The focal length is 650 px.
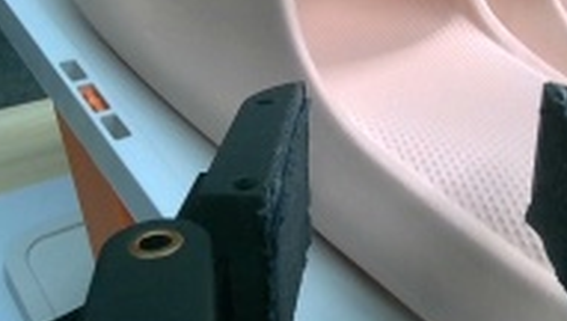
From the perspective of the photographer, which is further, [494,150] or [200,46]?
[200,46]

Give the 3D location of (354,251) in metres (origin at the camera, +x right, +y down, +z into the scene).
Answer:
(0.016, 0.020, 0.147)

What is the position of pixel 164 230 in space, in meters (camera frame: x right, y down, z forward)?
(-0.012, 0.007, 0.071)

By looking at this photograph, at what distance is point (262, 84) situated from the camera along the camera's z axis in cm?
15.4

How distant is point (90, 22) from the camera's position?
0.202 meters

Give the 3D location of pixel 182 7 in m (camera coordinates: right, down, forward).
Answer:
(-0.026, -0.040, 0.168)

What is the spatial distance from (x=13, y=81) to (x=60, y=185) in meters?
1.196

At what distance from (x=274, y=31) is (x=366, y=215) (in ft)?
0.153

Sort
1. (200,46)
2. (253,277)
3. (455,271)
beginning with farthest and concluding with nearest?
(200,46) → (455,271) → (253,277)

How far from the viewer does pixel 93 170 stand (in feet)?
0.611

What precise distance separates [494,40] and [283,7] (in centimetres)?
7.5

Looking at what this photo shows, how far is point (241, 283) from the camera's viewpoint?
74 millimetres

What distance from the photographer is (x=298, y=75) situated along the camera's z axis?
147 millimetres

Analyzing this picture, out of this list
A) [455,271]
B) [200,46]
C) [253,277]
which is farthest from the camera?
[200,46]

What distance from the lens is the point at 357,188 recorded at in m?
0.141

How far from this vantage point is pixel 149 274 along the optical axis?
0.064 m

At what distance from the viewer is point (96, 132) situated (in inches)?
6.78

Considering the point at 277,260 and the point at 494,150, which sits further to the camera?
the point at 494,150

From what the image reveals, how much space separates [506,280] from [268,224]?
7.2cm

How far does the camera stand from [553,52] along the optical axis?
19.8 cm

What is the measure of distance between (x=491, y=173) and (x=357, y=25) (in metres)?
0.079

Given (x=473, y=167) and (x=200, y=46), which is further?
(x=200, y=46)

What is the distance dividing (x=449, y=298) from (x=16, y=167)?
0.343 metres
